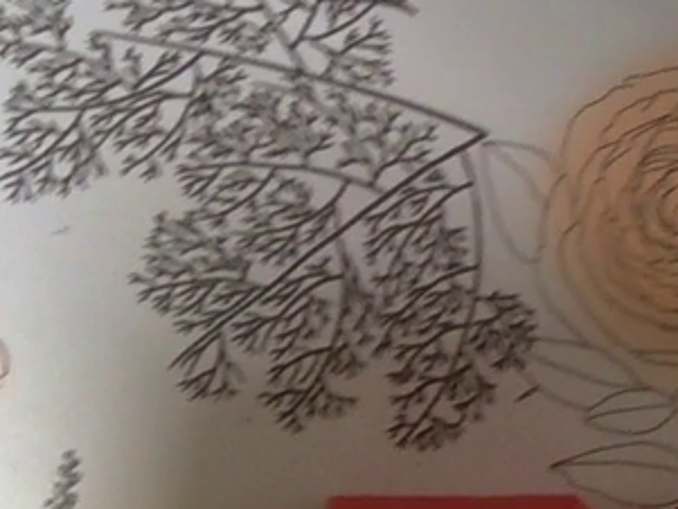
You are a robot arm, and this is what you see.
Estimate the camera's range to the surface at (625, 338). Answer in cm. ~10.8 centimeters.
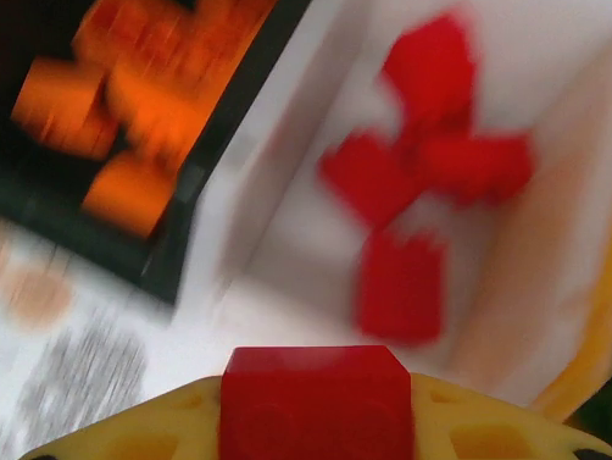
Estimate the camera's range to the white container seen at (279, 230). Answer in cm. ~22.2 centimeters.
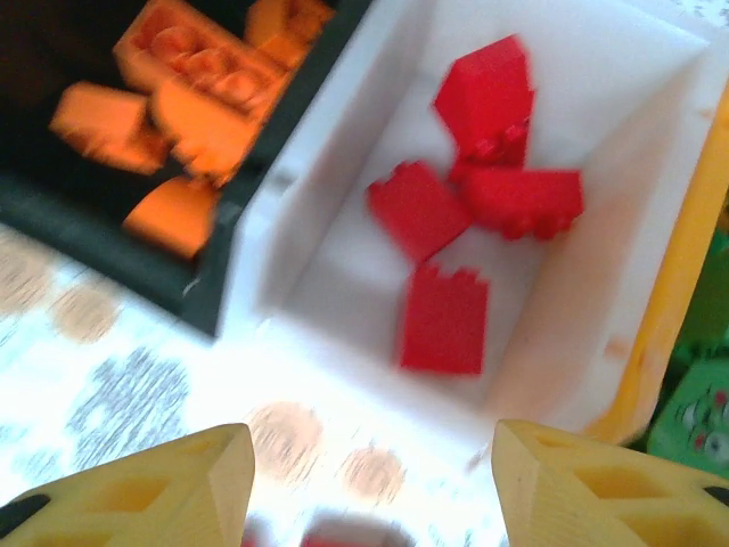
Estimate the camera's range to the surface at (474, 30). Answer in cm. ~19.1 centimeters.
